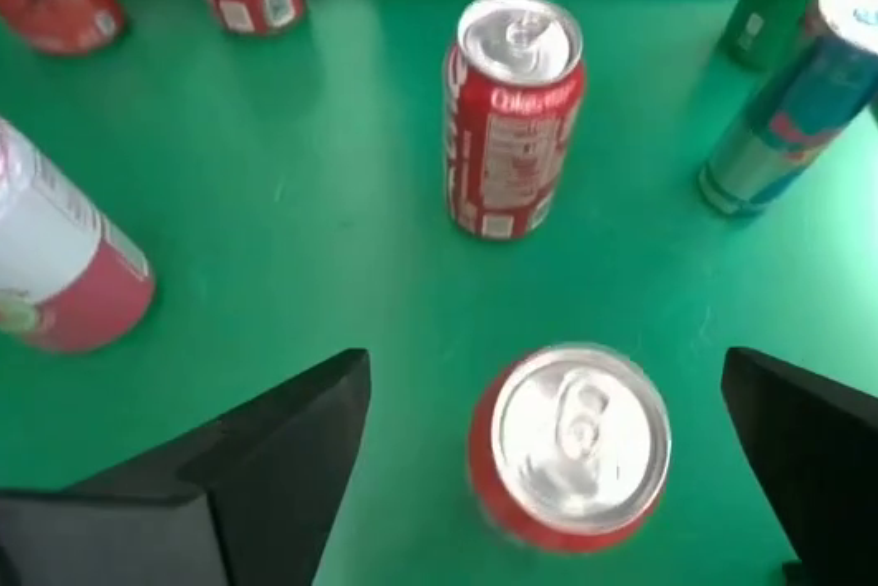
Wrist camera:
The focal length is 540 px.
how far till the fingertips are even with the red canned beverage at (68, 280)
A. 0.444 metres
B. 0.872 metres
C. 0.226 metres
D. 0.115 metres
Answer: D. 0.115 metres
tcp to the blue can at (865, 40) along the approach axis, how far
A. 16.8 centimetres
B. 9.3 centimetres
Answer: A. 16.8 centimetres
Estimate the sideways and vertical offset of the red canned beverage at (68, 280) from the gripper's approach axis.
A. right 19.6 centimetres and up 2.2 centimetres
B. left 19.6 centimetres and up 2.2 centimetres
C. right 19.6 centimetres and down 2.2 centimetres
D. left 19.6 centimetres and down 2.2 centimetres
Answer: D. left 19.6 centimetres and down 2.2 centimetres
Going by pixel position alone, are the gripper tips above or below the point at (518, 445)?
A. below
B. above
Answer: B. above
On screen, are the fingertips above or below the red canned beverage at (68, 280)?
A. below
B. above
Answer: A. below
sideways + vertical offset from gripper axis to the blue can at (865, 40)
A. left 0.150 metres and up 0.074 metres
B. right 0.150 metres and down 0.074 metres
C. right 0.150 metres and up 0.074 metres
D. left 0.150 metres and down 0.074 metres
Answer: C. right 0.150 metres and up 0.074 metres
